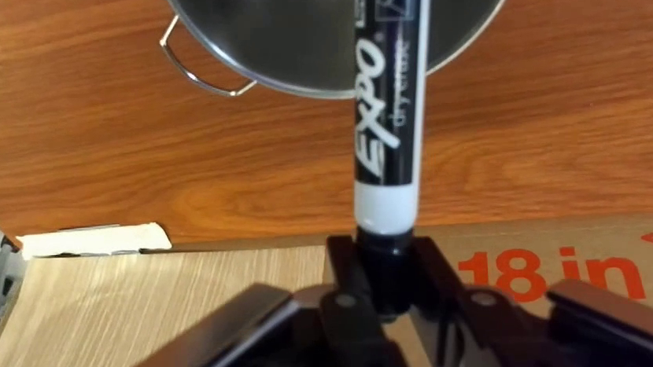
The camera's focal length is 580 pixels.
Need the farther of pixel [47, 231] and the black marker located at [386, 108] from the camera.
Looks like pixel [47, 231].
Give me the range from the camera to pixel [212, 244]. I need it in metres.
Roughly 0.366 m.
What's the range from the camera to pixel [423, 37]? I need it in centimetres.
About 13.6 cm from the camera.
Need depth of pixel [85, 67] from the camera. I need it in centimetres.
It's roughly 27.4 cm from the lens.
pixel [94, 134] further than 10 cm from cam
yes
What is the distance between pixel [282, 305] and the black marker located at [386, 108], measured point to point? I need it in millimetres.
I'd say 53 mm.
